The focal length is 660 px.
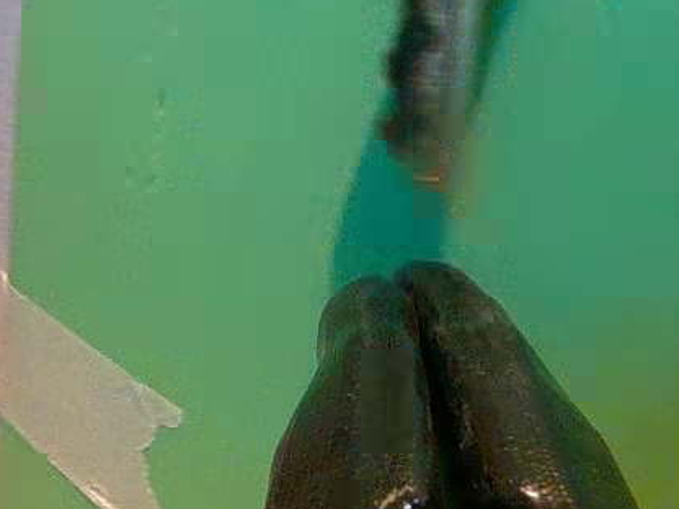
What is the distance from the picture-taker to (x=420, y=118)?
10.2cm

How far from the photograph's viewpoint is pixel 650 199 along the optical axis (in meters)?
0.086

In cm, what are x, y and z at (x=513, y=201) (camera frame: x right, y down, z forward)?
(2.5, -0.8, 9.5)

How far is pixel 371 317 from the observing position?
0.084m

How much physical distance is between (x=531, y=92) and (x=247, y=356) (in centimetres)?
7.8

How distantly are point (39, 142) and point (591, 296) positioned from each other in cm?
13.8

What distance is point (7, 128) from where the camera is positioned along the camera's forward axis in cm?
17.4

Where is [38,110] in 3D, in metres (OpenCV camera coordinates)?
(-0.074, -0.035, 0.164)

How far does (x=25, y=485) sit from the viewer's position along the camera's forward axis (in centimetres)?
21.1

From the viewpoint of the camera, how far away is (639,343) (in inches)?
3.42

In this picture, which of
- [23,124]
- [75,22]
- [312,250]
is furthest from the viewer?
[23,124]

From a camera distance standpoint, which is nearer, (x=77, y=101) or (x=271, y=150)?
(x=271, y=150)

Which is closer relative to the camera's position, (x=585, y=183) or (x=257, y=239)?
(x=585, y=183)

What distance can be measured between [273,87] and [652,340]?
75 mm

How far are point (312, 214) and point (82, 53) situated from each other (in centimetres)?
7.1

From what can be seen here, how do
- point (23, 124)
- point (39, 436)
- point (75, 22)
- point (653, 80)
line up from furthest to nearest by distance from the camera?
point (39, 436), point (23, 124), point (75, 22), point (653, 80)

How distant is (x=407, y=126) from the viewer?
103 mm

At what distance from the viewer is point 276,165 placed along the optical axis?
0.122m

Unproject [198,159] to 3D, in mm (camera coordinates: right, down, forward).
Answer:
(-28, -19, 134)

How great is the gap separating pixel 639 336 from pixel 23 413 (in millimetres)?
181

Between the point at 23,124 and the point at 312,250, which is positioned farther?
the point at 23,124

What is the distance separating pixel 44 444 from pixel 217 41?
13.5cm

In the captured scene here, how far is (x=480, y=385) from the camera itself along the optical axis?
0.224ft
